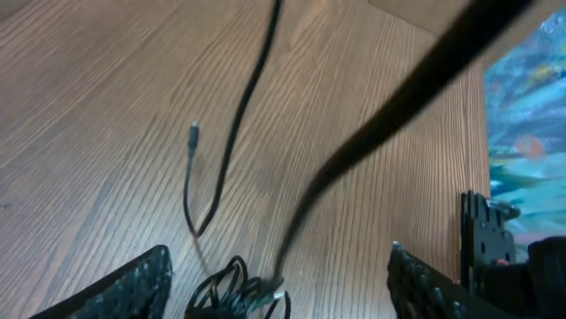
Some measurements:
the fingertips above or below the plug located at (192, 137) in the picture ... below
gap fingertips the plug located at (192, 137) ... 33 centimetres
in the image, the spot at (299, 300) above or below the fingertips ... below
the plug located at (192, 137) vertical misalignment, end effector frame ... down by 8 centimetres
